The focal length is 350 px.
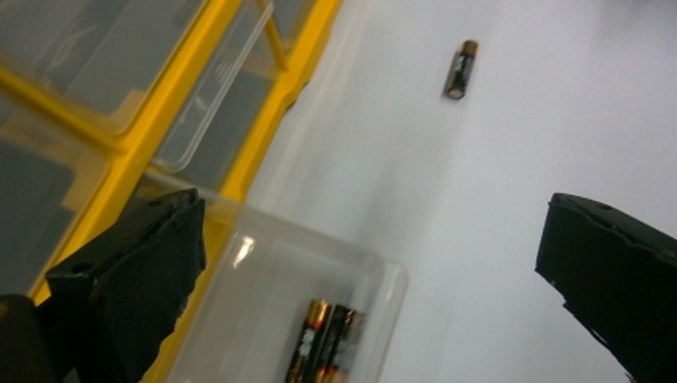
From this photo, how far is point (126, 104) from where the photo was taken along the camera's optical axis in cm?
14.3

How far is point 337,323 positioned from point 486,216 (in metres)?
0.13

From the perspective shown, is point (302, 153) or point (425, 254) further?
point (302, 153)

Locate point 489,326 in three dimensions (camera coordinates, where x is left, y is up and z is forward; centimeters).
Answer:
(-9.7, -8.7, 22.2)

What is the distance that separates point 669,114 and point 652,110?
1.2cm

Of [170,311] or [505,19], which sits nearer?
[170,311]

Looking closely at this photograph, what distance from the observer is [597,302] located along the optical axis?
7.3 centimetres

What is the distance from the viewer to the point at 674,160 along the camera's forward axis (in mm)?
248

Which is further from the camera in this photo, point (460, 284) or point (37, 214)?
point (460, 284)

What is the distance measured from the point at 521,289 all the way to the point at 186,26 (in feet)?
0.81

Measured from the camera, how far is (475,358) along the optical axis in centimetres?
21.7

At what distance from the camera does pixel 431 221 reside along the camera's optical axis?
24.7cm

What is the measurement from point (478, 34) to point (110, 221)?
301mm

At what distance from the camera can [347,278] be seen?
0.24 metres

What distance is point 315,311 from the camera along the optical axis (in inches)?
8.05

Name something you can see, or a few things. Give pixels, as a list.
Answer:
- clear drawer (264, 264)

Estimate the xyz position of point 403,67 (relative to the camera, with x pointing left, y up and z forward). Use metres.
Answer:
(-0.054, 0.104, 0.290)

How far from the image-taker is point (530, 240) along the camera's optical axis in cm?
23.8
